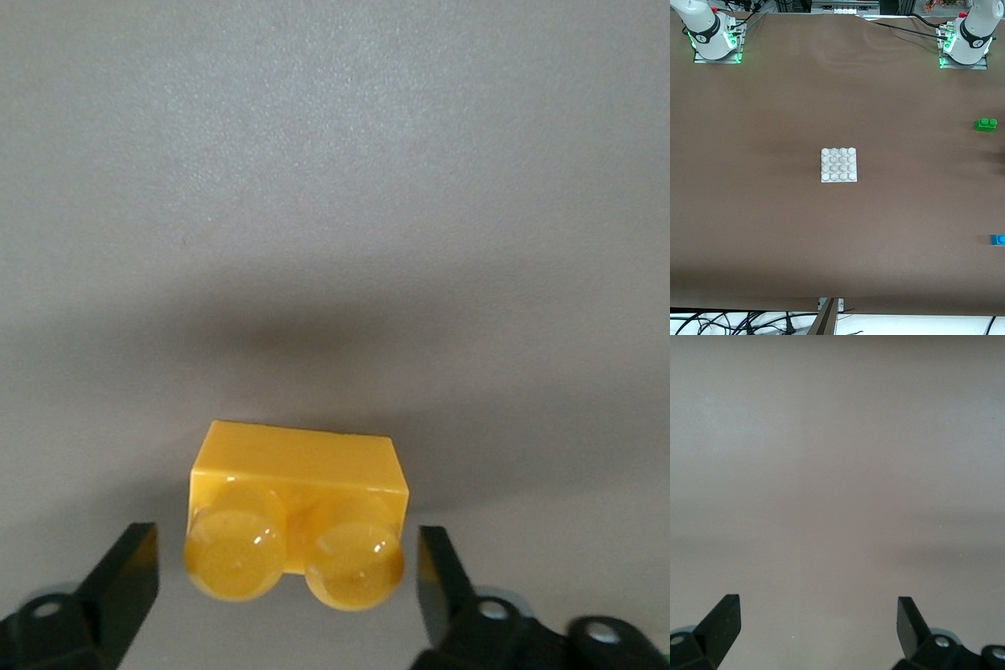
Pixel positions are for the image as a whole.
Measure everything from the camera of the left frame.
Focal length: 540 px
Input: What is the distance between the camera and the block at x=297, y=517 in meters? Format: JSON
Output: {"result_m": 0.150}
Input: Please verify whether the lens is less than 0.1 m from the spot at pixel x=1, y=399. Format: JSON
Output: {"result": false}
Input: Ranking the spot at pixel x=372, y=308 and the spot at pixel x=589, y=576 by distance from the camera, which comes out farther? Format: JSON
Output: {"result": "spot at pixel x=589, y=576"}
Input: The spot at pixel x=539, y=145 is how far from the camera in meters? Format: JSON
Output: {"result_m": 0.170}
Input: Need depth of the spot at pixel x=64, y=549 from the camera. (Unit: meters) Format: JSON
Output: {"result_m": 0.188}
